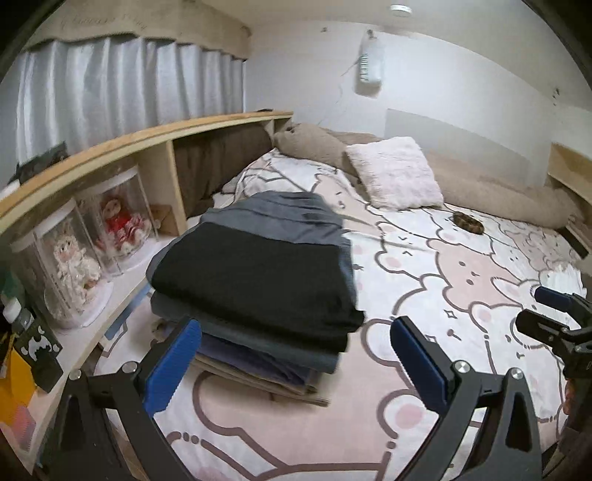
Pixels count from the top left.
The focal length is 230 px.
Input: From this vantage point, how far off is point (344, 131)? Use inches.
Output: ~46.4 inches.
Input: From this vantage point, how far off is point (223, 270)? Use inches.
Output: ~10.7 inches.
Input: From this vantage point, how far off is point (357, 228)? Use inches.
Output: ~27.0 inches.
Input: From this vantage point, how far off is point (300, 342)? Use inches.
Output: ~9.2 inches.
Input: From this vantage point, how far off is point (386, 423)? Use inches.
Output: ~8.9 inches.
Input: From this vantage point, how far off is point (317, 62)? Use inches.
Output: ~38.0 inches.
